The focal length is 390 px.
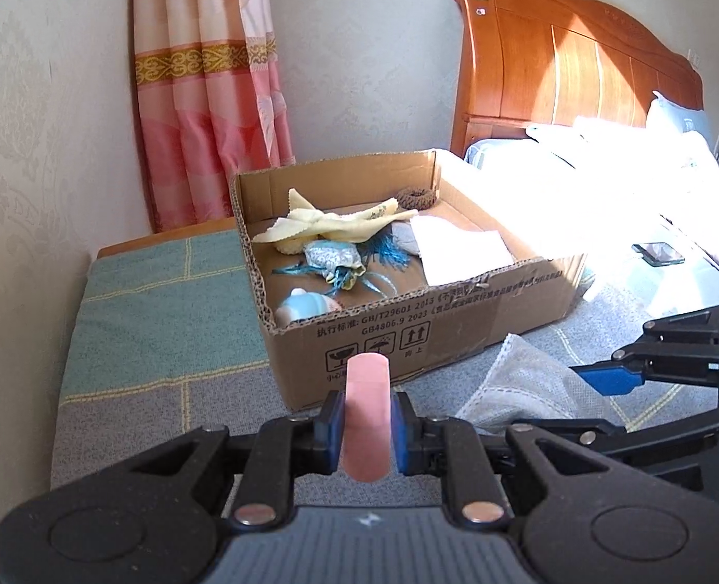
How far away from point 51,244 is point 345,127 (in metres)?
1.057

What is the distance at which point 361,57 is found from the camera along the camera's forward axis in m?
1.061

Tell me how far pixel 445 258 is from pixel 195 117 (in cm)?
60.8

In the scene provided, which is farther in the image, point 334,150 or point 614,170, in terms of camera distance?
point 334,150

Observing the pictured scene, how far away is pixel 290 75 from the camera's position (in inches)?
40.52

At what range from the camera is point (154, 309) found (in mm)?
313

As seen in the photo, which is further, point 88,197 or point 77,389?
point 88,197

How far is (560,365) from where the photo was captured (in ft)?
0.590

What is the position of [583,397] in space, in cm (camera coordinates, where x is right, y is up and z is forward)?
(11.3, -5.2, 16.7)

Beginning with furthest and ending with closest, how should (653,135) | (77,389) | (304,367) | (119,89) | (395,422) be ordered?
1. (653,135)
2. (119,89)
3. (77,389)
4. (304,367)
5. (395,422)

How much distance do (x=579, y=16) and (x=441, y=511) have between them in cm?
166.0

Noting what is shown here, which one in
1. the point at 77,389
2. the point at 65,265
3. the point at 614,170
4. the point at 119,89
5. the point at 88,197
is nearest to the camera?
the point at 77,389

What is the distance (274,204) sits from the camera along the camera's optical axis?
40.6cm

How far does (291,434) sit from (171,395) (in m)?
0.199

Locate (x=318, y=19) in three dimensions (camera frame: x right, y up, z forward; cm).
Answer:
(-12.6, 81.7, 94.7)

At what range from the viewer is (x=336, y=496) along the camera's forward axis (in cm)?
19.7

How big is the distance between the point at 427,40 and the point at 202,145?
2.775 feet

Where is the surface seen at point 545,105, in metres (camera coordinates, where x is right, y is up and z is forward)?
(0.635, 0.655, 1.119)

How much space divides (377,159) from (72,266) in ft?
1.184

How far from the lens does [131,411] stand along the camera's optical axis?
0.759 ft

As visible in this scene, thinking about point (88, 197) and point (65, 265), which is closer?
point (65, 265)

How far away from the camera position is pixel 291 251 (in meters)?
0.348

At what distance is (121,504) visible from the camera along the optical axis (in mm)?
51
